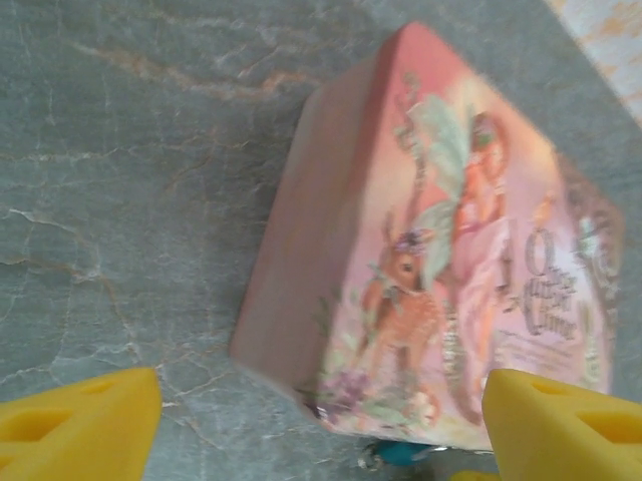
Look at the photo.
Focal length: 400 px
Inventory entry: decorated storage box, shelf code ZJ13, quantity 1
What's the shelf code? Shelf code ZJ13
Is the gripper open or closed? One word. Open
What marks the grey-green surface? It has a marble-like pattern of thin, pale and brownish veins.
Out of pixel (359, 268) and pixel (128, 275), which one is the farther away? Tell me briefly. The farther one is pixel (128, 275).
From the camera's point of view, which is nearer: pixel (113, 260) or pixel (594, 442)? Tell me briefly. It's pixel (594, 442).
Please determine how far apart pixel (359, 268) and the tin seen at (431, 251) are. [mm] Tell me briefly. 41 mm
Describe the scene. A pink box decorated with a fairy and a fawn sits at an angle on a grey-green, veined surface. Two yellow gripper fingers reach in from the bottom corners, and a small teal and metallic item is partly visible by the box's lower edge.
